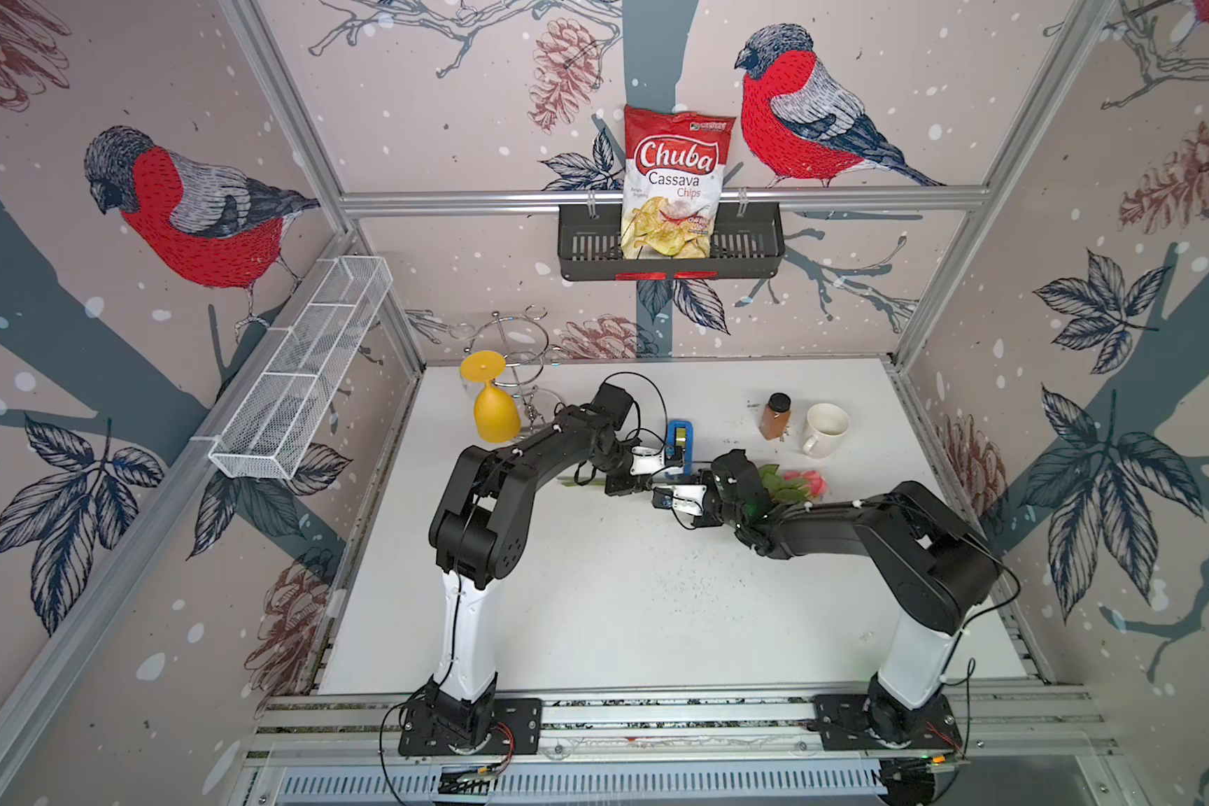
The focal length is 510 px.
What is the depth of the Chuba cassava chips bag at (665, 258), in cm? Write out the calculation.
Endpoints: (622, 258), (708, 259)
Real size ≈ 15.4 cm
Size in the image = sqrt((708 - 622)^2 + (259 - 258)^2) = 86 px
Distance from the camera = focal length * real size / size in the image = 510 * 15.4 / 86 = 91.3 cm
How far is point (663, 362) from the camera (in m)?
1.264
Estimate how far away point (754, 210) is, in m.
0.939
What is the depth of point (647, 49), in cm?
80.6
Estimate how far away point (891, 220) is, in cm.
100.5
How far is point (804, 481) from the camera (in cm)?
94.6
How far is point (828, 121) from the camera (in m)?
0.881
